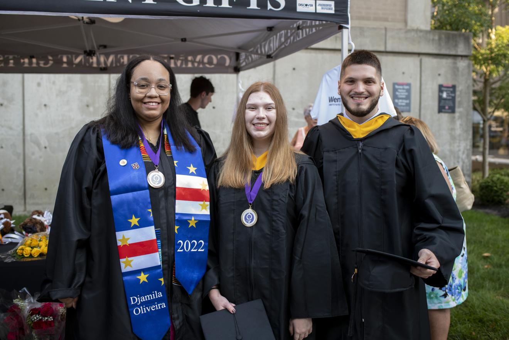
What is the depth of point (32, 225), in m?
3.902
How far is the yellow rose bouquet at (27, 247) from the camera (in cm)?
326.0
